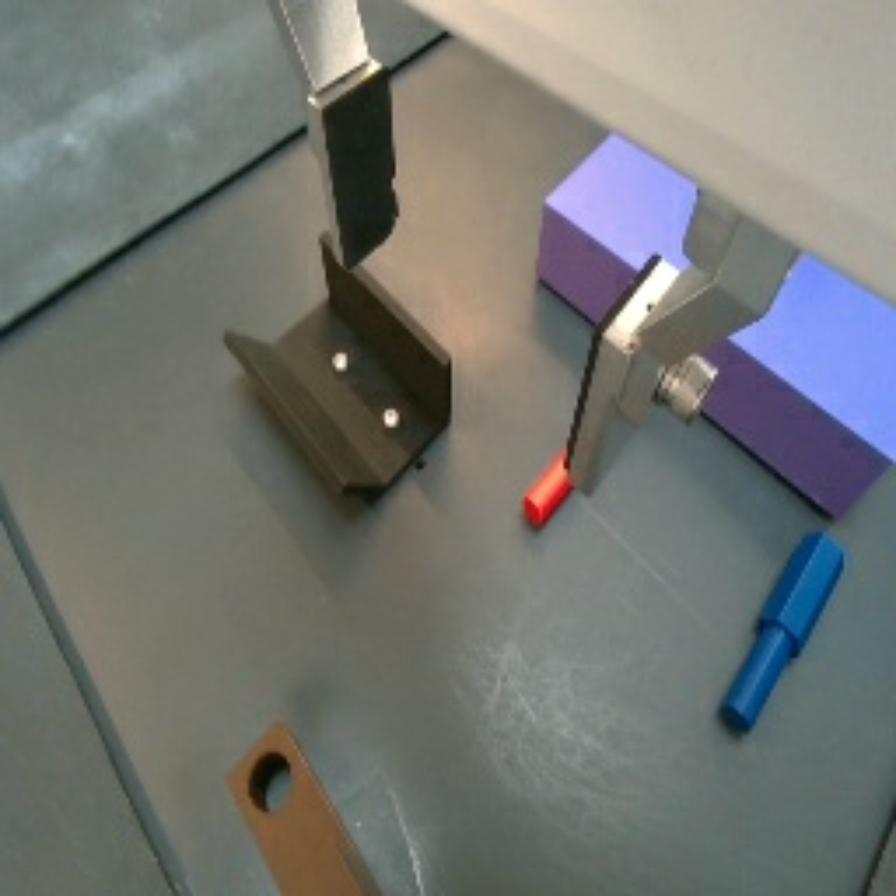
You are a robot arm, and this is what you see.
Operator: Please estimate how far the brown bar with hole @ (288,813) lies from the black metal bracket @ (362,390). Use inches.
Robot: 7.7
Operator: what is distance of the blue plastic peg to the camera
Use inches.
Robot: 11.3
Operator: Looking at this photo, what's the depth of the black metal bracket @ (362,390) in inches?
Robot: 14.3
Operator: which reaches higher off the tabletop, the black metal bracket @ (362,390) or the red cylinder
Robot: black metal bracket
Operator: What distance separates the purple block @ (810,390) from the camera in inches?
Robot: 11.9
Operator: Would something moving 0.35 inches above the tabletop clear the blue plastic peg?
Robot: Nope
